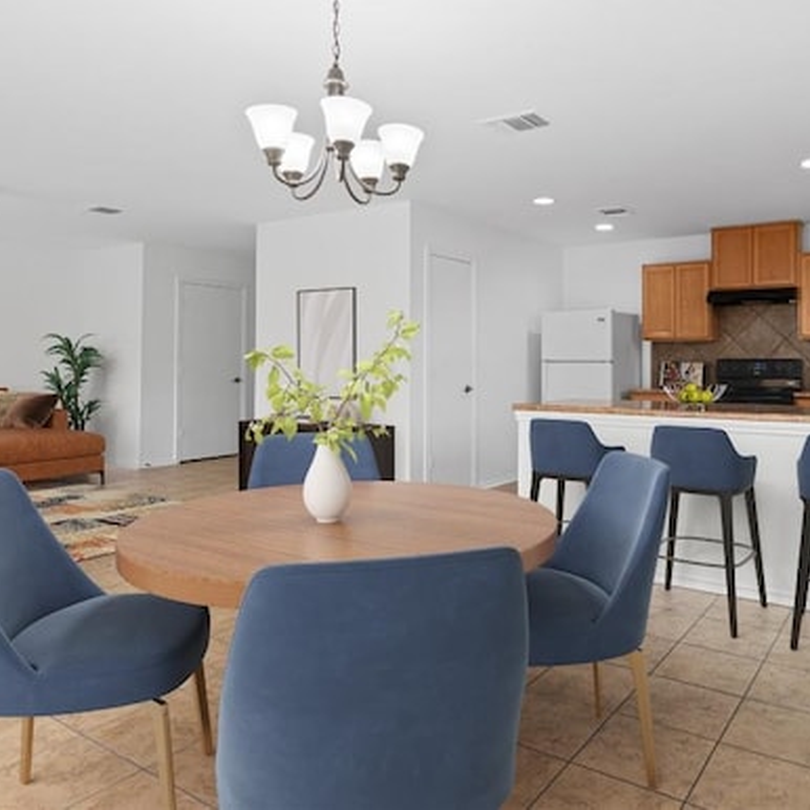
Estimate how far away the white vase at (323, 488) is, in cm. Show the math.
Endpoints: (339, 450), (316, 522)
Actual size ≈ 20.2 cm
Apparent size = sqrt((339 - 316)^2 + (522 - 450)^2) = 76 px
Focal length ≈ 720 px
Depth = focal length * actual size / apparent size = 720 * 20.2 / 76 = 191.4 cm
